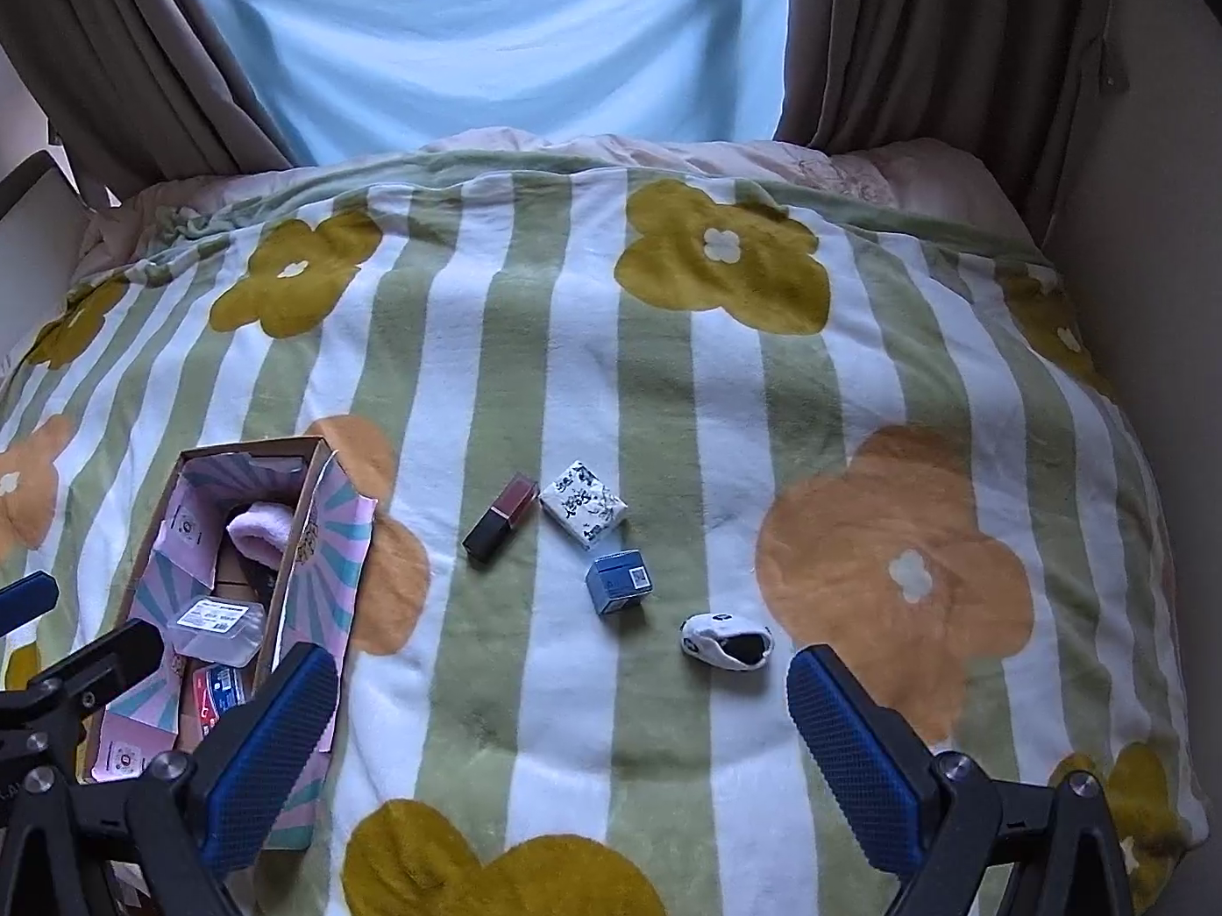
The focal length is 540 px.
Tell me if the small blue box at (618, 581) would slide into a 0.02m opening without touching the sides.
no

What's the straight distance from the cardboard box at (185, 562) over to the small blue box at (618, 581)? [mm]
The vector from the cardboard box at (185, 562) to the small blue box at (618, 581) has a length of 362mm.

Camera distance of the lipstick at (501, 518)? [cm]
The depth of the lipstick at (501, 518) is 42cm.

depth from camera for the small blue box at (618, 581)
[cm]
Along the camera's viewing axis, the small blue box at (618, 581) is 37cm out.

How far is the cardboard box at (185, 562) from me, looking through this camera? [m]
From where the picture was taken, the cardboard box at (185, 562) is about 0.38m away.

